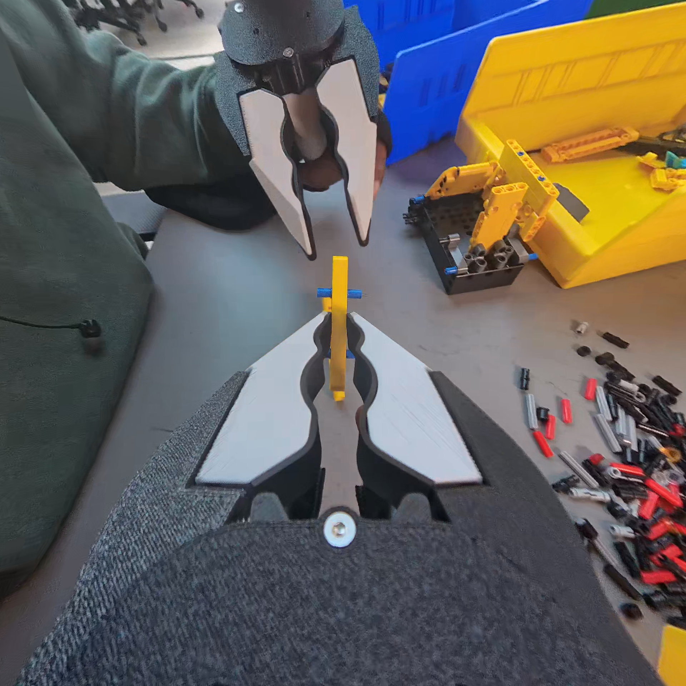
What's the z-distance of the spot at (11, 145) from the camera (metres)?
0.187 m
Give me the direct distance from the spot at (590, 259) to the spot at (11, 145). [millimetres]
391 mm
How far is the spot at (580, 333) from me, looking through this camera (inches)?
8.9 in
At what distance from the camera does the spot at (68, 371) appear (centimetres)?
19.3 cm
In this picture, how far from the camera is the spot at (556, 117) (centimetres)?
30.9 cm
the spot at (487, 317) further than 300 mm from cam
no
